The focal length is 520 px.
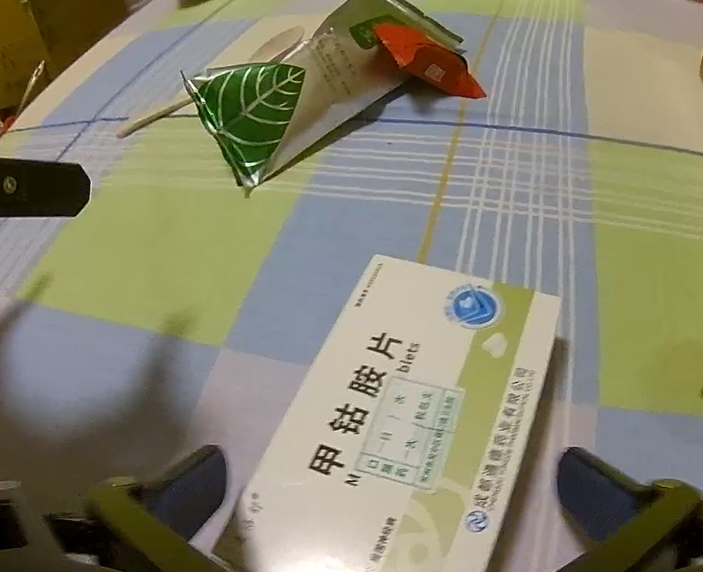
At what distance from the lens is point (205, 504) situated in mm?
106

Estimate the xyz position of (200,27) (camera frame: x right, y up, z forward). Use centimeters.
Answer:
(-15.0, 25.3, 45.7)

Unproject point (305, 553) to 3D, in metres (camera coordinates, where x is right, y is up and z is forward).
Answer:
(-0.013, -0.071, 0.128)

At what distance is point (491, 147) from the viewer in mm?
268

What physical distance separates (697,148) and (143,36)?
50.4cm

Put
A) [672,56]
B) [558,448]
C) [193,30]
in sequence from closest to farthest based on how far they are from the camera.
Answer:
[558,448]
[672,56]
[193,30]

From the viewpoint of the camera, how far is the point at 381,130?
0.292 meters

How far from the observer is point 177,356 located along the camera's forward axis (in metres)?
0.206

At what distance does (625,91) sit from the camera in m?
0.293

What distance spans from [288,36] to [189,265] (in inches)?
8.04

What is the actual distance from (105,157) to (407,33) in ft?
0.696

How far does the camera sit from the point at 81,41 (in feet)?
3.418

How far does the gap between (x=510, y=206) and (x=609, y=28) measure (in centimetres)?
25.4

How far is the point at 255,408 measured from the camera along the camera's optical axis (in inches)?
7.25

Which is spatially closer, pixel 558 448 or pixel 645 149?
pixel 558 448

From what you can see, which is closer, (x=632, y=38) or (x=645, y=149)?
(x=645, y=149)

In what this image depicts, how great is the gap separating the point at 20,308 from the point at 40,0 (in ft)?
3.319

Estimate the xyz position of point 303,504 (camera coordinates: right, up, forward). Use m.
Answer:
(-0.014, -0.060, 0.136)

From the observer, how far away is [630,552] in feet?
0.198

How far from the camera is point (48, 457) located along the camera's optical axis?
18.1 centimetres

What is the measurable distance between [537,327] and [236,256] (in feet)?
0.461

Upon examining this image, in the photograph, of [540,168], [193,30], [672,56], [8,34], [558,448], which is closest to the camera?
[558,448]

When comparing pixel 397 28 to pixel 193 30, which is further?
pixel 193 30
